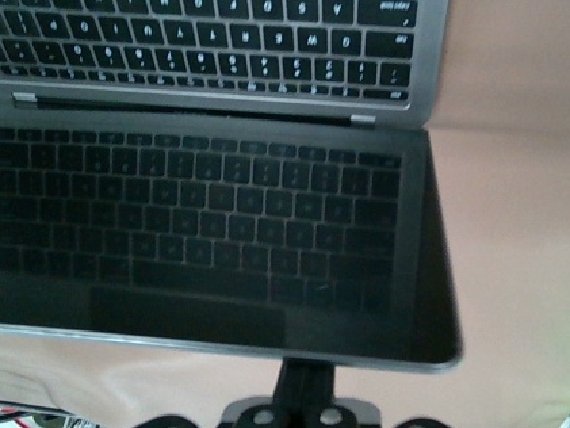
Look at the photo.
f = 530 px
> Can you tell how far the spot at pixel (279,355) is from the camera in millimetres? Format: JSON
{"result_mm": 170}
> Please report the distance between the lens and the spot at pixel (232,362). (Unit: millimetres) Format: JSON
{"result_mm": 577}
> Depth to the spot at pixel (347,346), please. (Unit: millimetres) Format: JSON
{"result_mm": 170}
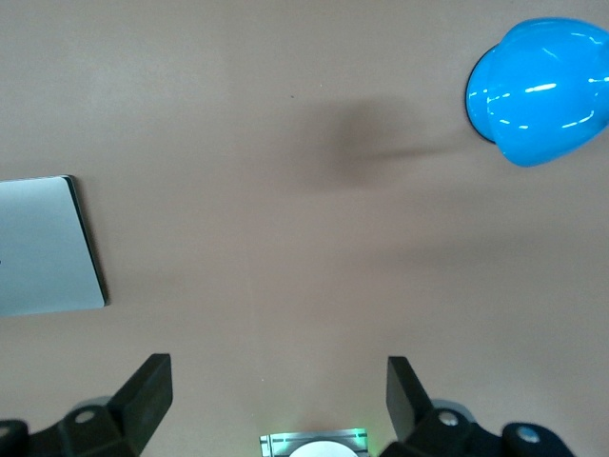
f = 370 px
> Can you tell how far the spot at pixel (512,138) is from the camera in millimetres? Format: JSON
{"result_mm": 294}
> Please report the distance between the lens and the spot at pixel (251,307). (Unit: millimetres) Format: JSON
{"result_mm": 592}
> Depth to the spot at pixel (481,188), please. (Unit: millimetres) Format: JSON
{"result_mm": 541}
